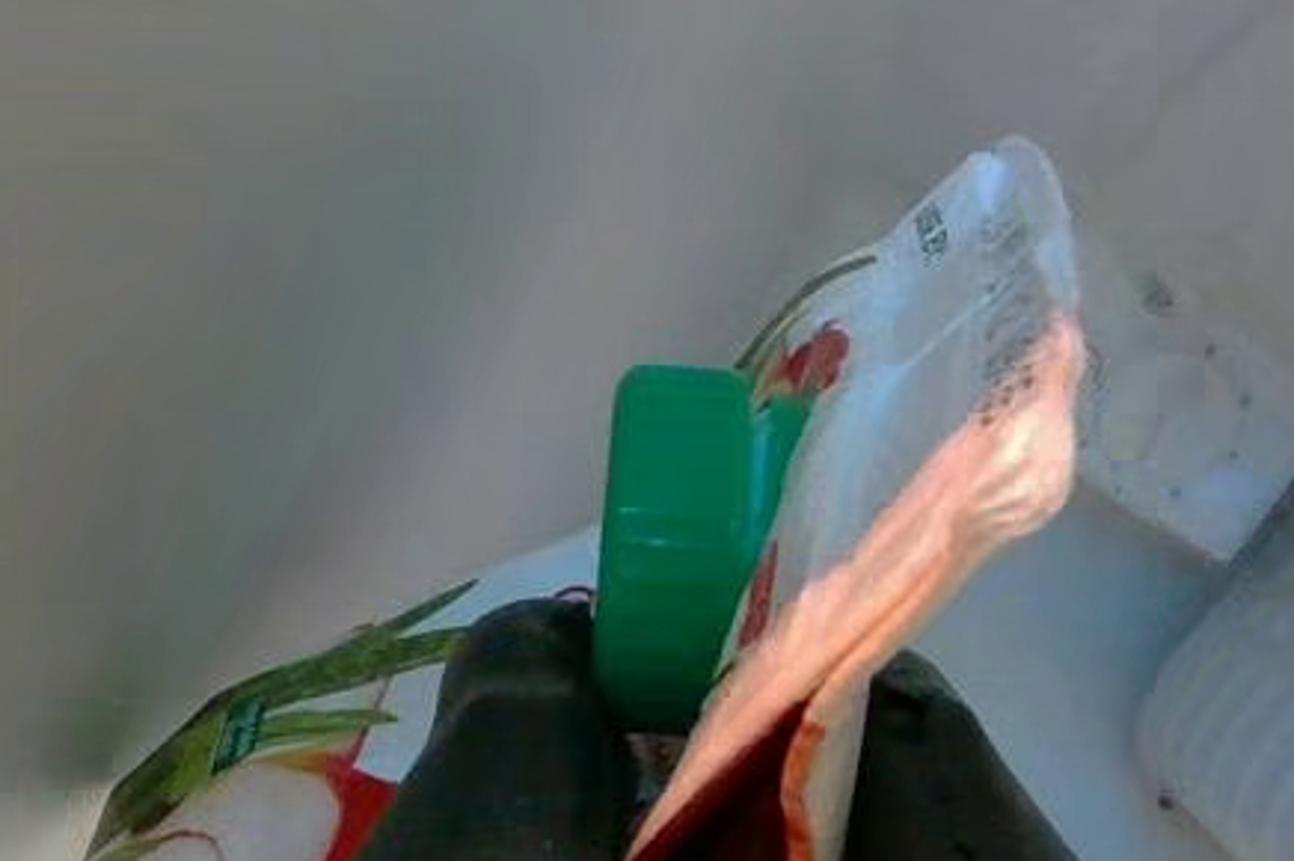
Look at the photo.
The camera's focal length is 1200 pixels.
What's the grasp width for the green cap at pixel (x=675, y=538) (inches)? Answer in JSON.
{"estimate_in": 0.4}

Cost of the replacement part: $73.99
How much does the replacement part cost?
The replacement part costs $73.99.

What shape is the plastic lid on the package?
It is a short, round cylinder seen from the side.

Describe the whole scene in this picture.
Two dark gripper fingers are around a flexible printed package with a green cap and a pale, partly see-through edge. The package has green leaf-like and red designs on it. The background is a blurry grey surface, with whitish objects on the right.

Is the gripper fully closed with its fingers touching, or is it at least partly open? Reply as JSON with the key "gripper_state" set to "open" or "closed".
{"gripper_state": "open"}

